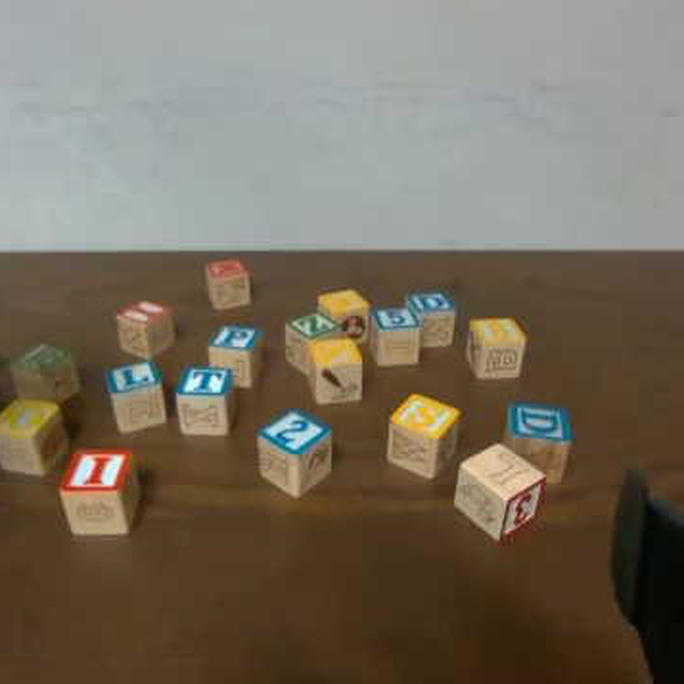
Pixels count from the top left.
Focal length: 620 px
Looking at the gripper, is the yellow-faced cube at pixel (495,338) off to its left or its right?
(a) left (b) right
Answer:
b
If the hand keeps moving straight where it points, how far until the fingertips are level with the yellow-faced cube at pixel (495,338)?
(a) 31 cm (b) 17 cm (c) 56 cm
Answer:
a
